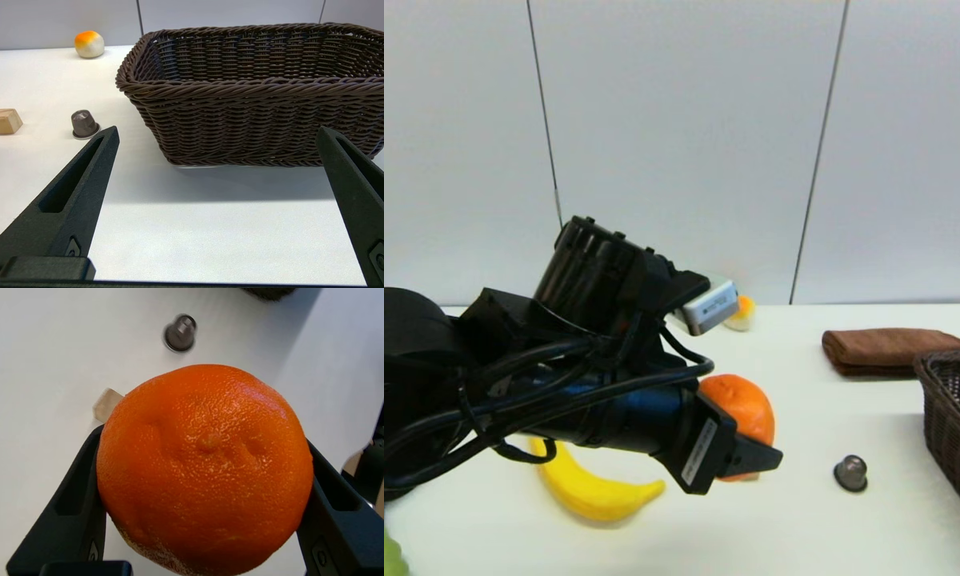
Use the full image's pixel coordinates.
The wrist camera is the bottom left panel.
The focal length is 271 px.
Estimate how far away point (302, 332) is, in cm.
34.1
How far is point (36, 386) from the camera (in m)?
0.25
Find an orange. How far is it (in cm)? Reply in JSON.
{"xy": [203, 468], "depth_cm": 6.7}
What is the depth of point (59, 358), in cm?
26.0
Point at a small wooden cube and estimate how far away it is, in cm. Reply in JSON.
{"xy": [105, 405], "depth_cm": 23.5}
